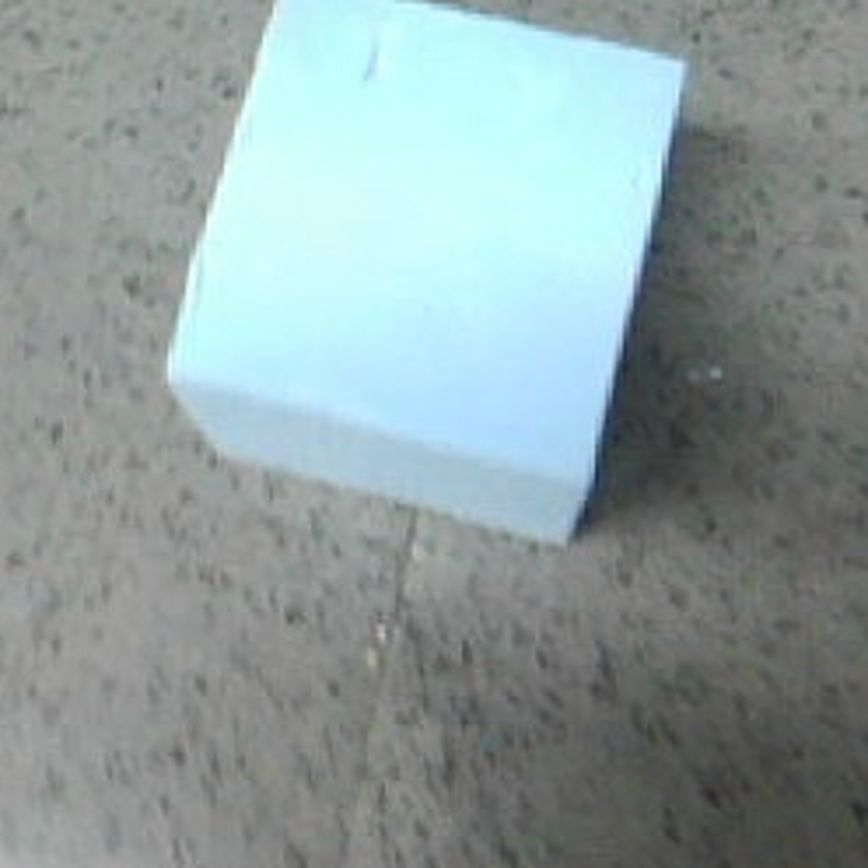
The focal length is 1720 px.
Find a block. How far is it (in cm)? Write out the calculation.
Position in the image: (439, 187)
Opposite edges: (212, 205), (631, 305)
Size in the image = sqrt((631 - 212)**2 + (305 - 205)**2) = 431 px
Real size ~ 5.9 cm
Depth = focal length * real size / size in the image = 1720 * 5.9 / 431 = 23.5 cm
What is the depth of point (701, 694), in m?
0.273
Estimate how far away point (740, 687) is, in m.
0.273
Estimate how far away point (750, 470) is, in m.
0.282
